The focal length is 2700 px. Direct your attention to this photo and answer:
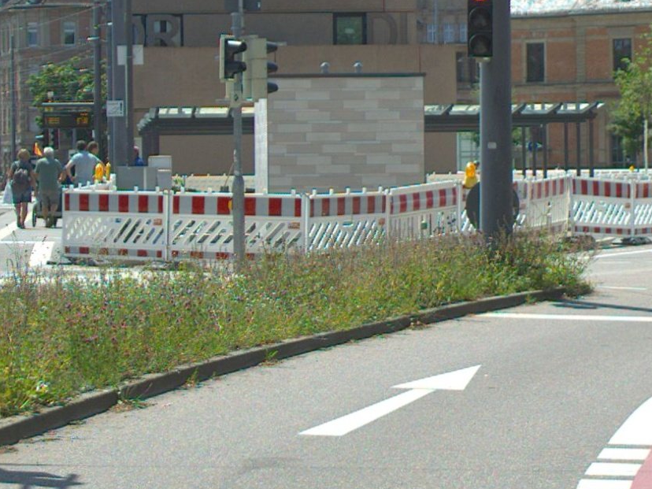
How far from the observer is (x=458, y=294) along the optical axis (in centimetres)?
2471

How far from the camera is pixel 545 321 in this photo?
80.2 feet

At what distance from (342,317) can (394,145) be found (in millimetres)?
25091

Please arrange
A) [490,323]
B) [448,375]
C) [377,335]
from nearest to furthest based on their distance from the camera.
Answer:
1. [448,375]
2. [377,335]
3. [490,323]

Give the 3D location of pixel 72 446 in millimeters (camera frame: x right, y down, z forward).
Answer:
(-1337, 1059, 14232)

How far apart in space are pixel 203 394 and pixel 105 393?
4.95 ft

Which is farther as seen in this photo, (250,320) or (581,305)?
(581,305)

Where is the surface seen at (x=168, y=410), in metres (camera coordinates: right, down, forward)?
(-0.95, 1.00, 16.23)

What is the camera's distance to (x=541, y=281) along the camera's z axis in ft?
88.3

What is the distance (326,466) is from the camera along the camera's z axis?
13535 millimetres

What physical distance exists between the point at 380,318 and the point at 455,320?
6.06 feet

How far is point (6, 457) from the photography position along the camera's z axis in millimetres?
13470

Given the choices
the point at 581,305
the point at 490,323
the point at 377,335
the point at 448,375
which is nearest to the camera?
the point at 448,375

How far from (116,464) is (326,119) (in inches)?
1294

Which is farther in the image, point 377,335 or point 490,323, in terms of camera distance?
point 490,323

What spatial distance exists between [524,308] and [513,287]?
914 mm

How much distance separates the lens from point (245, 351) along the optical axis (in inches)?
738

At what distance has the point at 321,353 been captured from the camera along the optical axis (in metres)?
20.3

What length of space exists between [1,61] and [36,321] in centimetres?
1603

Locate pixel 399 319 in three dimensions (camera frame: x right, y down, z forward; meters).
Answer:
(0.62, 0.62, 22.70)

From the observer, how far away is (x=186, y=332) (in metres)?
18.1

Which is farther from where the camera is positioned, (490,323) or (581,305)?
(581,305)

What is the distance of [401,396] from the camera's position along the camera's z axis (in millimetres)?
17338
